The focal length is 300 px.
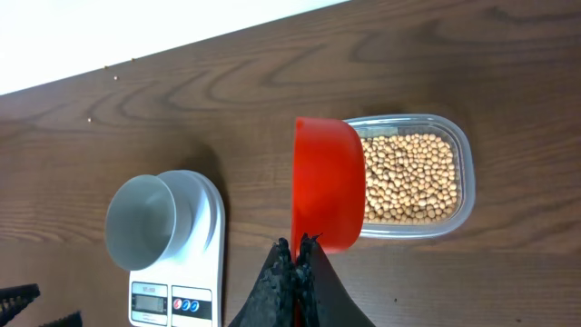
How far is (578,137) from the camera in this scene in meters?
0.299

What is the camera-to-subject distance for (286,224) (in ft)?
1.274

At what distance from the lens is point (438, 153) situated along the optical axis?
0.297 metres

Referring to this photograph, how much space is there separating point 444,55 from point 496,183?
0.547 ft

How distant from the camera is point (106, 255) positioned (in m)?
0.488

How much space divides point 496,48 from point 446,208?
0.215 m

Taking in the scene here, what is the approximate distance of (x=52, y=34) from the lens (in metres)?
0.509

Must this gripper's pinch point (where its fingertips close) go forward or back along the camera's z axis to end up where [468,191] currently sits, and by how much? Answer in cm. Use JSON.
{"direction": "forward", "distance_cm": 16.6}

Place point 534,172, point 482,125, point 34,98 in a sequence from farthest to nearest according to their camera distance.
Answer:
point 34,98, point 482,125, point 534,172

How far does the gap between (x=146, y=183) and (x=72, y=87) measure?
410mm

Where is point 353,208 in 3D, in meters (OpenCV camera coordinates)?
(0.024, 0.017, 0.108)

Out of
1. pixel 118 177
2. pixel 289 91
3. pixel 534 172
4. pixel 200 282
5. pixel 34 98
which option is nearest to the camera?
pixel 534 172

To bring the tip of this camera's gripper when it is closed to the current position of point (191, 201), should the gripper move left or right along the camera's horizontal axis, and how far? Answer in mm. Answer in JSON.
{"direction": "left", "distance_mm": 132}

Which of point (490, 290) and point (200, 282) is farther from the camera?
point (200, 282)

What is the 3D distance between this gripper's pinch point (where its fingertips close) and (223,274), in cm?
34.2

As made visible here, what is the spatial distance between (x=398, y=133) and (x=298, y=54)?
0.212m

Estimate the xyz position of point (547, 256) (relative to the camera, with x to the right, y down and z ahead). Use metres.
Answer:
(0.254, 0.092, 0.285)

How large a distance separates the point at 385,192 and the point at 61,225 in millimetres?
583

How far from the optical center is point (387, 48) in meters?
0.395

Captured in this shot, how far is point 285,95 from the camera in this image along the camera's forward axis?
1.427 feet

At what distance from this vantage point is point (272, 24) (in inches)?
18.67

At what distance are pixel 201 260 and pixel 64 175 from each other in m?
0.386

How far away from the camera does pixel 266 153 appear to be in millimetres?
424

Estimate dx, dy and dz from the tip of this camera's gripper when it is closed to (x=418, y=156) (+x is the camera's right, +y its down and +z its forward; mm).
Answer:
(135, -40, 210)

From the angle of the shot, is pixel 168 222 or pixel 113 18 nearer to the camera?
pixel 168 222

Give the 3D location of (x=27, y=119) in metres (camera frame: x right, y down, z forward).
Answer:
(-0.594, -0.097, 0.666)

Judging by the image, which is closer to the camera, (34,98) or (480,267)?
(480,267)
